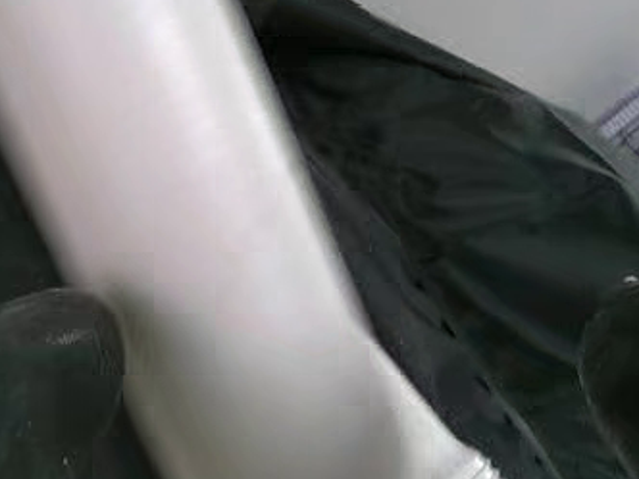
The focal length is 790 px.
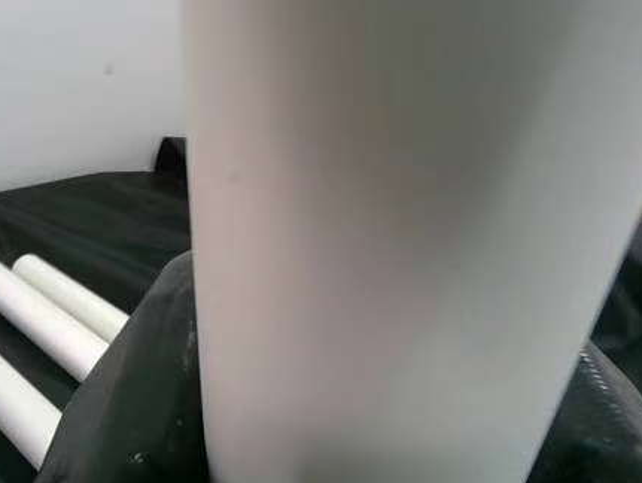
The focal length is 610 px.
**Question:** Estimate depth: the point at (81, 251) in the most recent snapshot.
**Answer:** approximately 0.578 metres

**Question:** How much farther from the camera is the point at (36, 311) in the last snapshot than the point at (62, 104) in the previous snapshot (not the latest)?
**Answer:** 0.356 metres

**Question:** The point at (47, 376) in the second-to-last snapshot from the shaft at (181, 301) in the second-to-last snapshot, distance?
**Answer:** approximately 0.024 metres

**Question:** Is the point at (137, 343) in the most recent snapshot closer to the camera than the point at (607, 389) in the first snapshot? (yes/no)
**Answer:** yes

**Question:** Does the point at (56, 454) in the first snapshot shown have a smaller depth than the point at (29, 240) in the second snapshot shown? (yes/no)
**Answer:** yes

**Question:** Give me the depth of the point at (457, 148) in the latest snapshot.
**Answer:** approximately 0.048 metres

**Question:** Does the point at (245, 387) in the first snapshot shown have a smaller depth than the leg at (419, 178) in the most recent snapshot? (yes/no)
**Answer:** no

